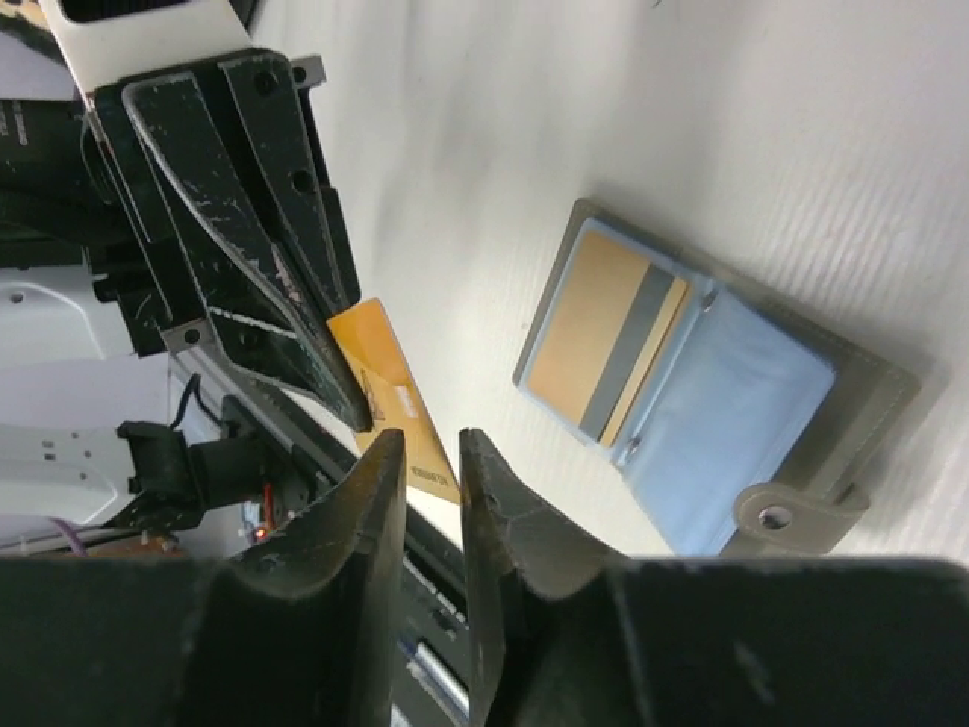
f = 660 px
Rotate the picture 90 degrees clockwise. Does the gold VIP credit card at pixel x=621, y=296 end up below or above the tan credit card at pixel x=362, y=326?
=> below
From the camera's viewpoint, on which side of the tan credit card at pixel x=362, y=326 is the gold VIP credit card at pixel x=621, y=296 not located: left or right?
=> left
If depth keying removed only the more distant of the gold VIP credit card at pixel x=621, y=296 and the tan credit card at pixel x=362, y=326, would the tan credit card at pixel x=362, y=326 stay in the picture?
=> yes
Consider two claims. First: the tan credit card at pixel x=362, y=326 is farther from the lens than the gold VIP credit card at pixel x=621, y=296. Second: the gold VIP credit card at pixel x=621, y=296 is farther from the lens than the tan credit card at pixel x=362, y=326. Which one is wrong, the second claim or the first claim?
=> the first claim
